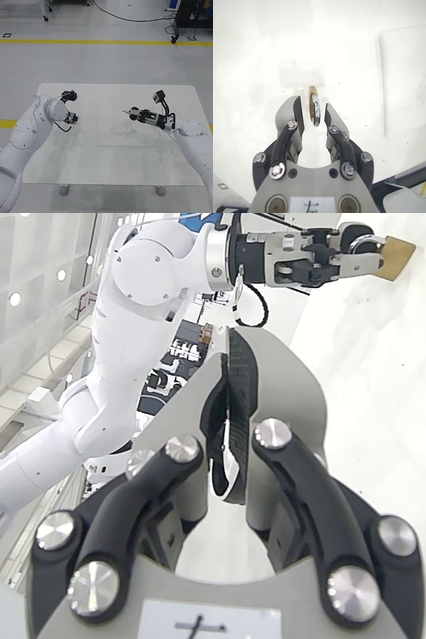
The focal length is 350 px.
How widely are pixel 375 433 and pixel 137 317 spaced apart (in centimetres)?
29.7

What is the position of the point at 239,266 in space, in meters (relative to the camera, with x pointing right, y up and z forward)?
(0.033, 0.171, 0.355)

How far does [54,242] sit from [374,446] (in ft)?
20.303

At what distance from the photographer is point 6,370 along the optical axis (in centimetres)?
520.2

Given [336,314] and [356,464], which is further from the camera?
[336,314]

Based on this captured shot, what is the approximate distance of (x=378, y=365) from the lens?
14.55 inches

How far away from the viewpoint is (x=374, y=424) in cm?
36.1

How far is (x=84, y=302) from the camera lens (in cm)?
651.7

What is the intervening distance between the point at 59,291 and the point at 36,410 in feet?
6.856

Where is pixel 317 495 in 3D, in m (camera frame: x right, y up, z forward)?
(0.022, -0.014, 0.076)

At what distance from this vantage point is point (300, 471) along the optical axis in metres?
0.081

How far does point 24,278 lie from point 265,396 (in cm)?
581.7

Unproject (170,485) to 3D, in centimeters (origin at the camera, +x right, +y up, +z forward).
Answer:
(-0.9, -1.3, 8.3)

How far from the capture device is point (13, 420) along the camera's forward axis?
5517 millimetres

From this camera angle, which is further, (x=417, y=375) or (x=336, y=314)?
(x=336, y=314)

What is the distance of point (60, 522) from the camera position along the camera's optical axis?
0.078 m

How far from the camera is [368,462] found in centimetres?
36.3

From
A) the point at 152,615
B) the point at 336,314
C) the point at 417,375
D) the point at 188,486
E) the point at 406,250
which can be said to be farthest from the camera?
the point at 336,314

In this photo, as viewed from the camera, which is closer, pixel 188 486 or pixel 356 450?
pixel 188 486

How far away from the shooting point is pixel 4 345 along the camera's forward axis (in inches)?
194.05

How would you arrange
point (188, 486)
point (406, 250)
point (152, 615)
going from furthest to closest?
1. point (406, 250)
2. point (188, 486)
3. point (152, 615)

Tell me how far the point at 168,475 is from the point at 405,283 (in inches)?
14.54

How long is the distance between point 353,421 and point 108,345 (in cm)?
31.5
